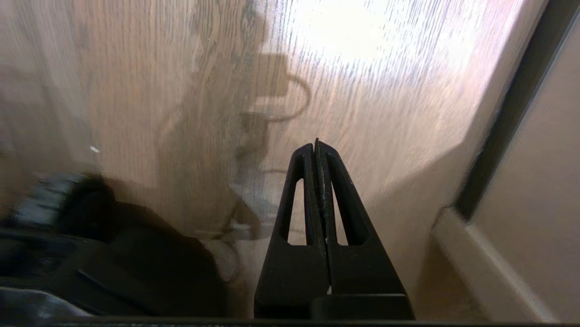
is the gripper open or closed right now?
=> closed
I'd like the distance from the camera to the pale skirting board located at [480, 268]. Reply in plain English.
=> The distance from the camera to the pale skirting board located at [480, 268] is 0.413 m.
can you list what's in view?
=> black gripper fingers, wood-grain surface, pale skirting board, blurry dark object, shadows
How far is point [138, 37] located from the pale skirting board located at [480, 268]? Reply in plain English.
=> distance from point [138, 37] to the pale skirting board located at [480, 268] is roughly 0.584 m
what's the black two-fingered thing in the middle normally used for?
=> gripping and picking things up
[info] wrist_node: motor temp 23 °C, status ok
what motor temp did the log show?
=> the log showed a motor temp of 23 °c.
